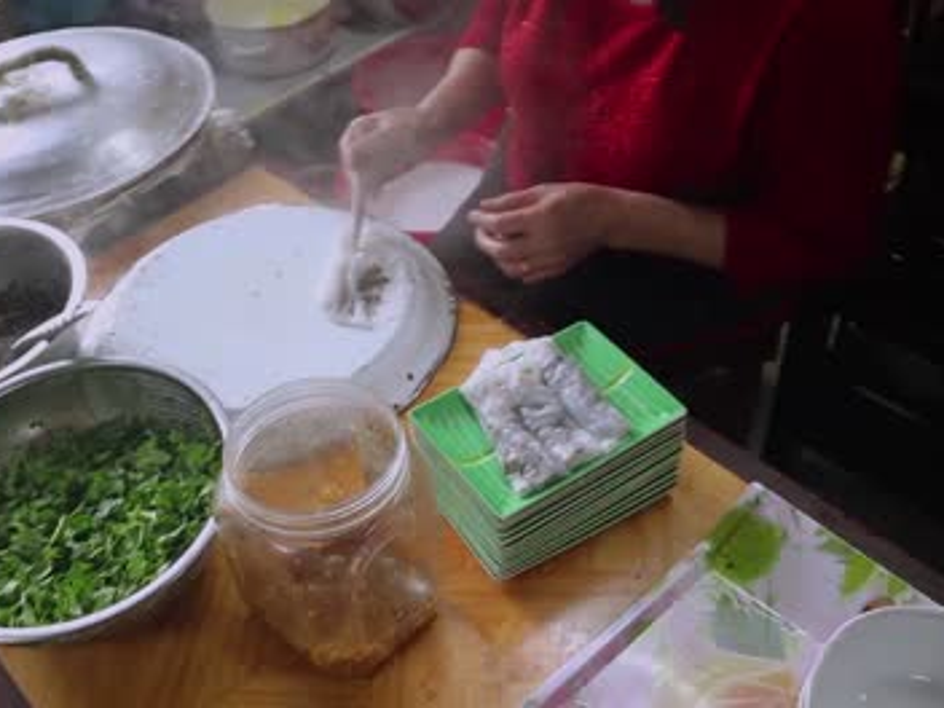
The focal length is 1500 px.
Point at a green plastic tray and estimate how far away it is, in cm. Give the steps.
Position in the image: (599, 371)
Endpoints: (446, 459), (655, 382)
Apparent span = sqrt((655 - 446)^2 + (459 - 382)^2) = 223 px
Actual span ≈ 15.2 cm
Distance from the camera = focal length * actual span / apparent span = 1500 * 15.2 / 223 = 102.2 cm
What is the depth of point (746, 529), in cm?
102.1
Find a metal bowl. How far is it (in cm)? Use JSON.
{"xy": [17, 427], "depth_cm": 108.1}
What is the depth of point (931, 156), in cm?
127.5
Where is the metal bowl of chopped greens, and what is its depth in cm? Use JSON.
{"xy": [60, 502], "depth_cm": 104.8}
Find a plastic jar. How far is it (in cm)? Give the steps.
Position in the image: (328, 524)
Endpoints: (293, 384), (366, 674)
Apparent span = sqrt((366 - 293)^2 + (674 - 384)^2) = 299 px
Actual span ≈ 19.3 cm
Distance from the camera = focal length * actual span / apparent span = 1500 * 19.3 / 299 = 96.8 cm
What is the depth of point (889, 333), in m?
1.41
